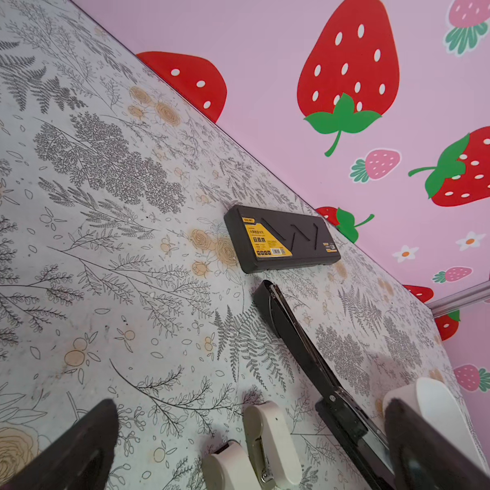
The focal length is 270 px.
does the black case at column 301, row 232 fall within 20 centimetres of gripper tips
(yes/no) no
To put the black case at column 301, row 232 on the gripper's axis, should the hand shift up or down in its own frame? down
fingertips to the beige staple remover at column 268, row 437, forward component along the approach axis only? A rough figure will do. 0.09 metres
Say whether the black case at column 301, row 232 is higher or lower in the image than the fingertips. higher
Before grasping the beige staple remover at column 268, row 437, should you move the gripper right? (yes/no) yes
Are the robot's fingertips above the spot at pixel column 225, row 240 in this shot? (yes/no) no
